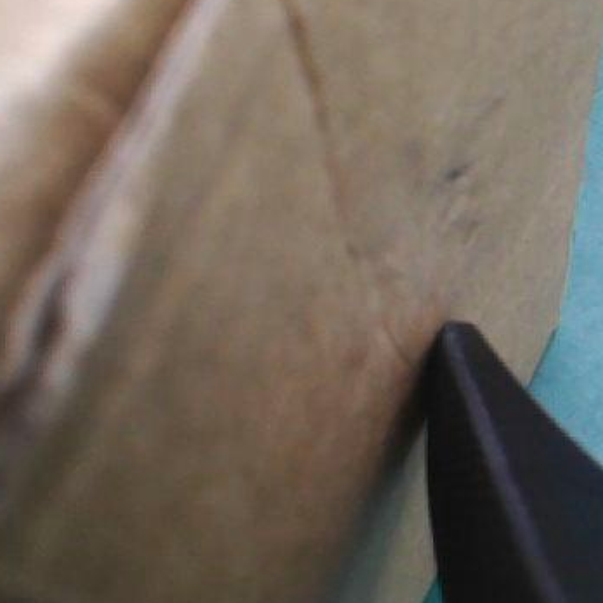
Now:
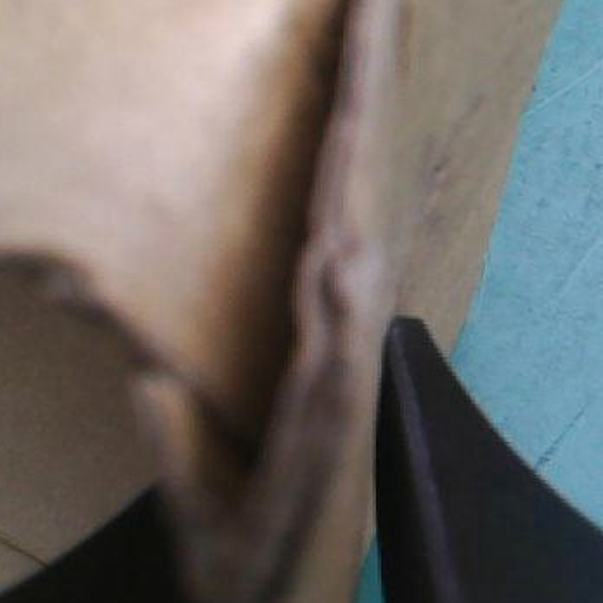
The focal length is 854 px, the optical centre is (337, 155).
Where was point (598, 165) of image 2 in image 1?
out of view
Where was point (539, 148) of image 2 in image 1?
out of view
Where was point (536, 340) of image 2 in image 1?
out of view
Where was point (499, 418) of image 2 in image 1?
[592, 396]
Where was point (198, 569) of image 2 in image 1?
on the gripper
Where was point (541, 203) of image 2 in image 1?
out of view
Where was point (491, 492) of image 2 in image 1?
on the gripper
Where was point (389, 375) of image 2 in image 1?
on the gripper
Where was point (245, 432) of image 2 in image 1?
on the gripper
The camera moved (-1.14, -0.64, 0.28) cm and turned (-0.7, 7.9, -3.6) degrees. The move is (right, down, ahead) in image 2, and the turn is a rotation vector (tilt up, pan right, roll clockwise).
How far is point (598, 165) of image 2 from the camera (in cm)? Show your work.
In image 1: out of view, so can't triangulate
Estimated depth: about 24.0 cm
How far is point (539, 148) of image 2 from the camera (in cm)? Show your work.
In image 1: out of view, so can't triangulate
Estimated depth: about 24.3 cm
